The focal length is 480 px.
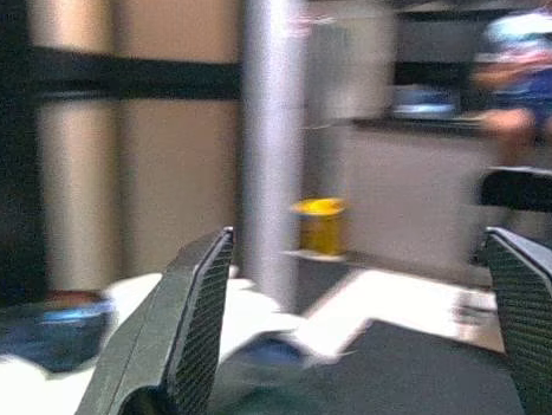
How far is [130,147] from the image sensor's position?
0.897 m

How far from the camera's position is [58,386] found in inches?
12.20

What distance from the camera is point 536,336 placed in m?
0.084

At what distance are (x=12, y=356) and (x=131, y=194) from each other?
59.7 centimetres

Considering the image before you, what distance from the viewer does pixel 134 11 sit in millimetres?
876

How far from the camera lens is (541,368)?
0.082 m

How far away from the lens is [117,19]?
33.85 inches

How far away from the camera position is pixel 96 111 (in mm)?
848

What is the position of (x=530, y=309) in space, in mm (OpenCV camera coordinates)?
(48, 19, 87)

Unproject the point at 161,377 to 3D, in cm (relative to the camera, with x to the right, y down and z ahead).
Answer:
(-1.6, 2.4, 7.1)

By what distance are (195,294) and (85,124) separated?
2.725 ft

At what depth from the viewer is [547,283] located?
3.23 inches

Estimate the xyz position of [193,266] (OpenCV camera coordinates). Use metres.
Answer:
(-0.015, 0.011, 0.091)

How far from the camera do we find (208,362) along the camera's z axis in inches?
3.57
